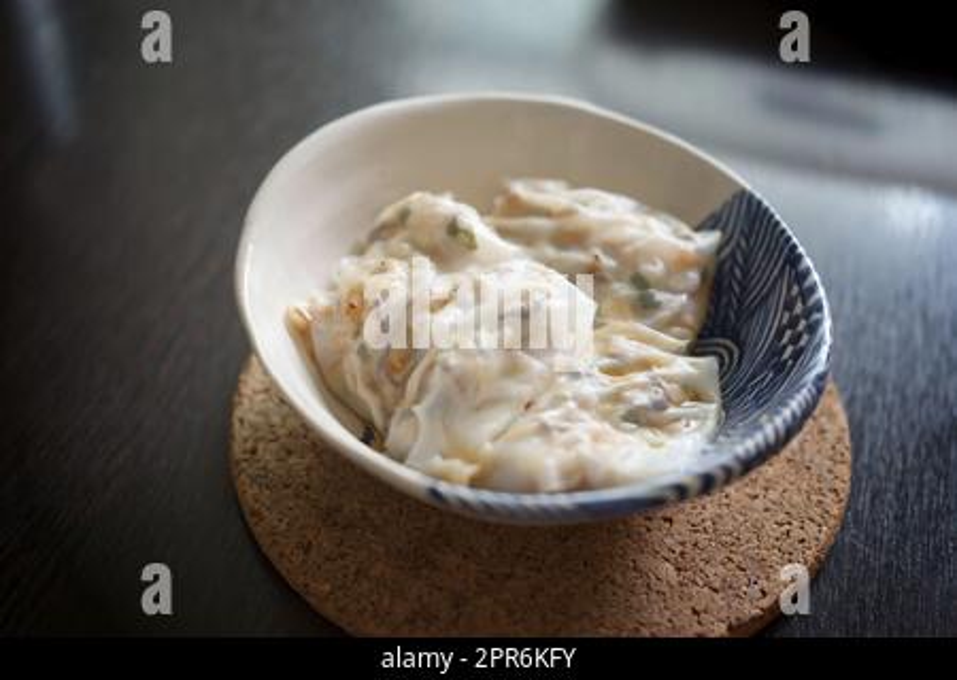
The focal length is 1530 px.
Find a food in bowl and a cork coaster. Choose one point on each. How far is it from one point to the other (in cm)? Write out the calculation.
Food in bowl: at (507, 345), depth ~ 41.6 cm
Cork coaster: at (530, 564), depth ~ 42.3 cm
Difference across the image ~ 6.1 cm
Depth difference = 42.3 - 41.6 = 0.7 cm
Total distance = sqrt(difference across the image**2 + depth difference**2) = sqrt(6.1**2 + 0.7**2) = 6.1 cm
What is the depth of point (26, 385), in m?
0.475
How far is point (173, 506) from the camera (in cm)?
44.5
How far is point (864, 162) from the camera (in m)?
0.598
